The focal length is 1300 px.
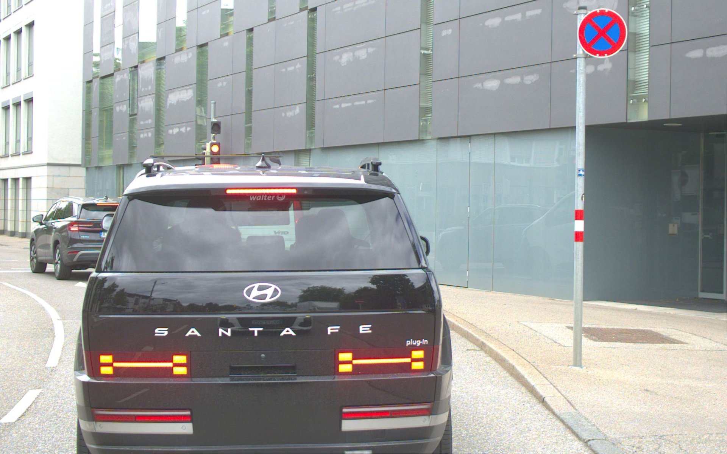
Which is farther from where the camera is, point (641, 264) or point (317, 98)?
point (317, 98)

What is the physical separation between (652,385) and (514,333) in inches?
154

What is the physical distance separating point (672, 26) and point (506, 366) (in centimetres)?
825

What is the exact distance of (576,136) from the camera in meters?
21.0

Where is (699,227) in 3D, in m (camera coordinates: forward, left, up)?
(21.52, -5.62, -0.08)

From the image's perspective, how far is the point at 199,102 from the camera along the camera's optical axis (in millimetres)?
38005

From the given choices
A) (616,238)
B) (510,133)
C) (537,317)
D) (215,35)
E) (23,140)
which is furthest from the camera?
(23,140)

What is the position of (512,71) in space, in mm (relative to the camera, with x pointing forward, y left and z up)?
(22456, -2626, 2595)

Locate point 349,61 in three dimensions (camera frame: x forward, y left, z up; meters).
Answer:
(28.52, 0.26, 3.52)

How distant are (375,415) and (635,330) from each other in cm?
967

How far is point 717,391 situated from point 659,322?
6392mm

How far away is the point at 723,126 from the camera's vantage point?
764 inches

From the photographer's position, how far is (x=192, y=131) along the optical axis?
38.7 m

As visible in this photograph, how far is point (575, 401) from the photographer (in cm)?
963

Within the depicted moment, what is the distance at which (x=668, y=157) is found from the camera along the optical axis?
21.2 m

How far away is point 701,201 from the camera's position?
21515mm

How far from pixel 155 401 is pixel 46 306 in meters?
14.0

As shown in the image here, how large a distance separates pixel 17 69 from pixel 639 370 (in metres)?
57.5

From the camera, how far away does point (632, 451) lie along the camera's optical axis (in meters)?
7.92

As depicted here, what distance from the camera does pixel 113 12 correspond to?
154 ft

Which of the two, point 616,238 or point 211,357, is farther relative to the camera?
point 616,238

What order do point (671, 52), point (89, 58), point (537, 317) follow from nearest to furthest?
point (537, 317), point (671, 52), point (89, 58)
